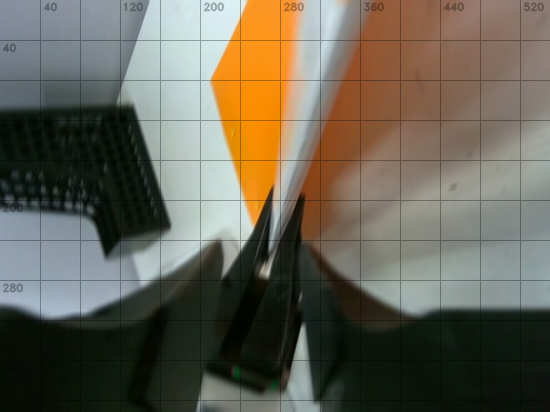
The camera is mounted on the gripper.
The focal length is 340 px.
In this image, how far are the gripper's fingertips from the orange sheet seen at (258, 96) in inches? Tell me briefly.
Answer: 8.9 inches in a straight line.
